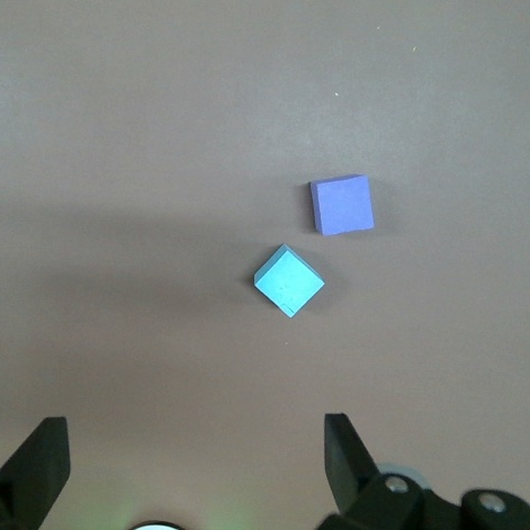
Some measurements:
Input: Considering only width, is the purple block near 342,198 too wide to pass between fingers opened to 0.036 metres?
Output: yes
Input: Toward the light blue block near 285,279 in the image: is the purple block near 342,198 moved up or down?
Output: down
